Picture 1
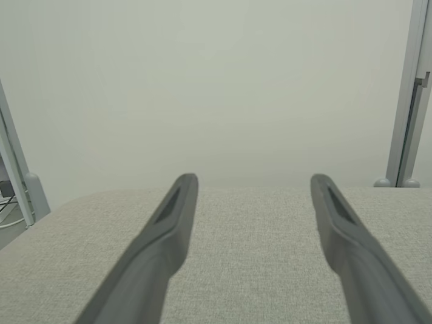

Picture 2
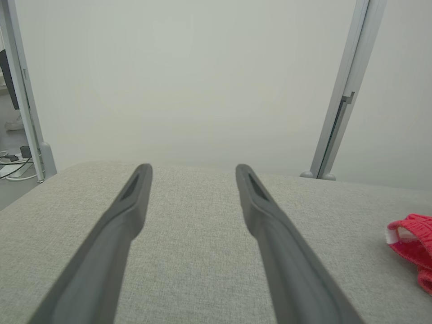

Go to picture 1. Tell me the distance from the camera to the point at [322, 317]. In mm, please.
231 mm.
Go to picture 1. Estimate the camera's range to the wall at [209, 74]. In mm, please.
698 mm.
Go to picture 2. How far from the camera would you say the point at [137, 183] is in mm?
88 mm.
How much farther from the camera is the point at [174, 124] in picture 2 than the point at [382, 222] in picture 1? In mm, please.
389 mm.
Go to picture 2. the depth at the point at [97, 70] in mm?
664 mm.
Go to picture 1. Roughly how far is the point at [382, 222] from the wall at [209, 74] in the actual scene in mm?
505 mm.
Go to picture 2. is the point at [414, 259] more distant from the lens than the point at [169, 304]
Yes.
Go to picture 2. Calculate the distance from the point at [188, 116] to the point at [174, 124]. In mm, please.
56 mm.
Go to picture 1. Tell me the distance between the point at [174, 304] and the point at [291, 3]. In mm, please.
597 mm.
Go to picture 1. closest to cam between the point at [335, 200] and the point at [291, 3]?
The point at [335, 200].
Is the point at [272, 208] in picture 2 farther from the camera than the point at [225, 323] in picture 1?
No.
